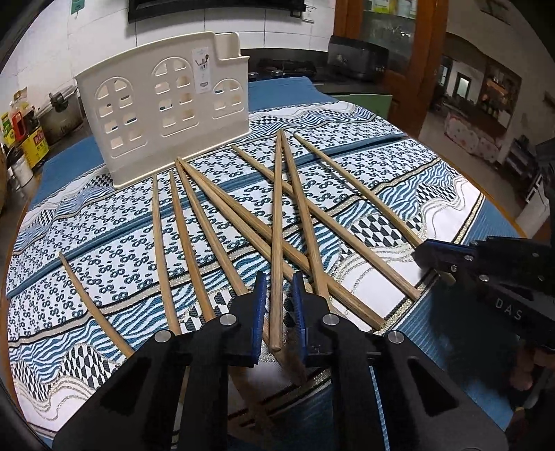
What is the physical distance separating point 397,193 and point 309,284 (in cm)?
14.3

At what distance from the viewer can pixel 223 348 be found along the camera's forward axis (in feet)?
0.216

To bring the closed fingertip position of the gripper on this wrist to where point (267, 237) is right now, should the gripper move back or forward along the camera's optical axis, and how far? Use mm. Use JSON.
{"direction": "forward", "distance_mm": 24}

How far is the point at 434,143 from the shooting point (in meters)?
2.388

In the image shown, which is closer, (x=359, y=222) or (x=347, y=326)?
(x=347, y=326)

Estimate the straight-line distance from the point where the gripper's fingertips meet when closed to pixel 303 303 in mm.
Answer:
39

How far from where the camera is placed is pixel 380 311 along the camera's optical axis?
12.3 centimetres

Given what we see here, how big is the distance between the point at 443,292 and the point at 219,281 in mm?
174

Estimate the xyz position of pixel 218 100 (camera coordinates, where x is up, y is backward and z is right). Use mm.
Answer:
(139, -204, -70)

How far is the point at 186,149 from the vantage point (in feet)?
0.713

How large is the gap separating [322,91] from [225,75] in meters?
0.631

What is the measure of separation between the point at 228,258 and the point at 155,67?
0.617 feet

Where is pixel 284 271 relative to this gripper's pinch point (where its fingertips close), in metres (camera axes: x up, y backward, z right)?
(0.004, -0.007, 0.003)

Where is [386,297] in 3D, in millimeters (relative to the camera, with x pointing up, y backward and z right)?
(-51, -129, 74)

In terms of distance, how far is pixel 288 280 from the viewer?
0.135 m

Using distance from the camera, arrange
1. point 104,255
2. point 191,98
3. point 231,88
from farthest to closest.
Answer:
point 231,88, point 191,98, point 104,255

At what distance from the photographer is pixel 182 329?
0.362 ft

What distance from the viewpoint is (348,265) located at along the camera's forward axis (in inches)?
5.75

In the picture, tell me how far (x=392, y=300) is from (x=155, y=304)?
0.528 ft

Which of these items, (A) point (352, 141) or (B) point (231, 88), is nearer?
(B) point (231, 88)

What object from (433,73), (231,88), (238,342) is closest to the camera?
(238,342)

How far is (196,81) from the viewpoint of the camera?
0.562ft

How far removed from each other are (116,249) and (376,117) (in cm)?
43.5

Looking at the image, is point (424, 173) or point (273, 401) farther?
point (424, 173)

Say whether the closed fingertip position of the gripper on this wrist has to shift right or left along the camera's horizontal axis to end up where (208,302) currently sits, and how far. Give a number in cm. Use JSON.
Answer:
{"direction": "left", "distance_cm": 4.4}

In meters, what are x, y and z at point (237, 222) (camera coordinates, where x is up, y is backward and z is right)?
(0.002, -0.161, -0.033)

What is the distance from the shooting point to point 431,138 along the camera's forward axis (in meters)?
2.499
